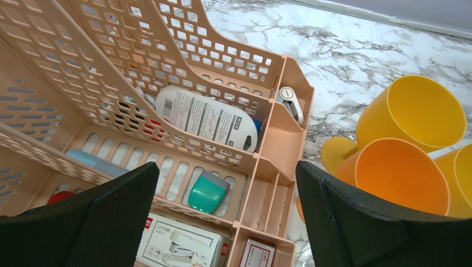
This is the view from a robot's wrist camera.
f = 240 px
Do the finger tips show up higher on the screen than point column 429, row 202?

yes

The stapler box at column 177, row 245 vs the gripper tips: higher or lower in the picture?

lower

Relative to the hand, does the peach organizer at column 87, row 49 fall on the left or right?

left

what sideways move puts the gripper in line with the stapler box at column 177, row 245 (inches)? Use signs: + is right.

-2.3

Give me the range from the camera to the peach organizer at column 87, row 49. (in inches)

7.3

